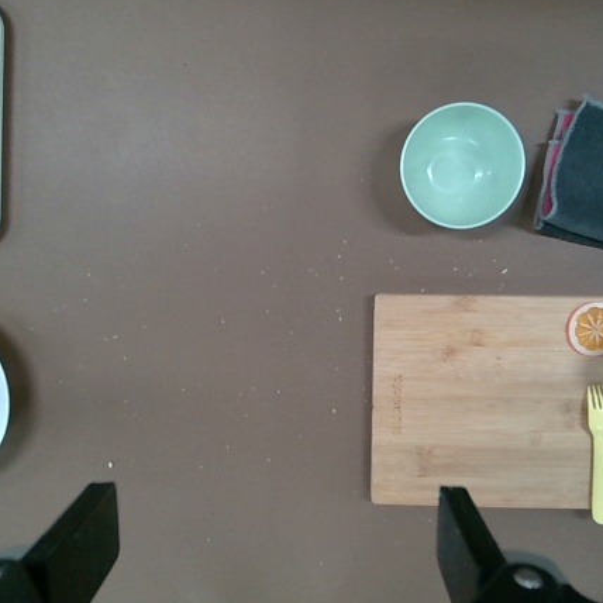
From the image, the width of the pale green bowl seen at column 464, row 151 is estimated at 5 inches.
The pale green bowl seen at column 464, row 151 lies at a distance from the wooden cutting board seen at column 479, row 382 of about 10 inches.
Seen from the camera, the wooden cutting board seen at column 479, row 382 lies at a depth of 23 inches.
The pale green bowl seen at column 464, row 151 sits 22 inches from the camera.
